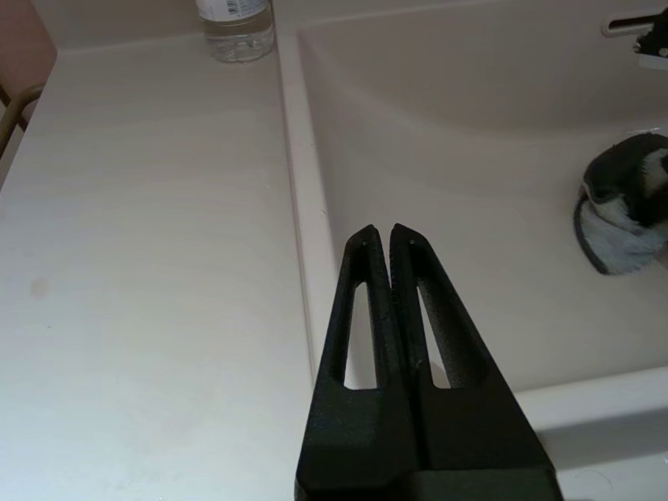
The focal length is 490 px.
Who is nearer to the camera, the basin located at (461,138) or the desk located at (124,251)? desk
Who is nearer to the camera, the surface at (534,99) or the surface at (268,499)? surface at (268,499)
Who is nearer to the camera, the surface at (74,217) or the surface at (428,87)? surface at (74,217)
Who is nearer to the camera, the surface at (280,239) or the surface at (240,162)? surface at (280,239)
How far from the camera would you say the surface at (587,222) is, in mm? 366
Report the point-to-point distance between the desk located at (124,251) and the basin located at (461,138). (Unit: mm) 300
